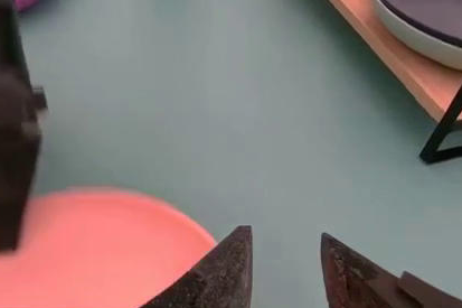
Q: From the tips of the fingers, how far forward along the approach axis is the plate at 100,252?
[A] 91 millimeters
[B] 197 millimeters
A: [A]
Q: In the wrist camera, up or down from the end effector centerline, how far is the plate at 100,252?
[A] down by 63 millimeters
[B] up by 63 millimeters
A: [A]
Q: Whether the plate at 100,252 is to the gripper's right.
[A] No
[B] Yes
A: [A]
